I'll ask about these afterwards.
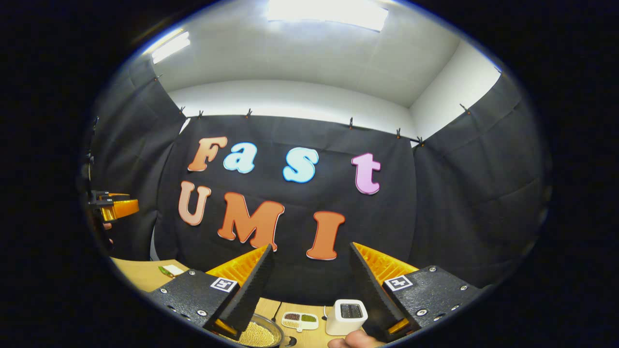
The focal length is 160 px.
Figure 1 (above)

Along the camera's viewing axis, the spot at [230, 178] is 729 millimeters out.
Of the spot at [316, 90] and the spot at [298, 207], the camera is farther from the spot at [316, 90].
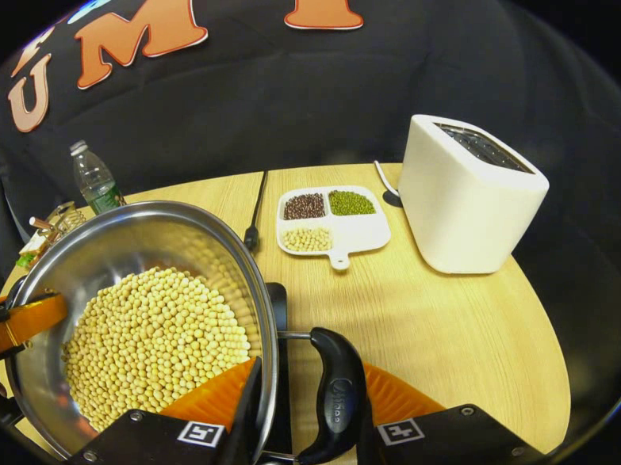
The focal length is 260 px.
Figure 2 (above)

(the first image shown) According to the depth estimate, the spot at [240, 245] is 639 millimeters from the camera.
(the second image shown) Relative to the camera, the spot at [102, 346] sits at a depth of 157 millimeters.
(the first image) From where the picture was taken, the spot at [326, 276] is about 601 millimeters away.
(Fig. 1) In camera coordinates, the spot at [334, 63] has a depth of 1803 millimeters.
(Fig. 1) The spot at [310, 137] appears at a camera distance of 892 millimeters.
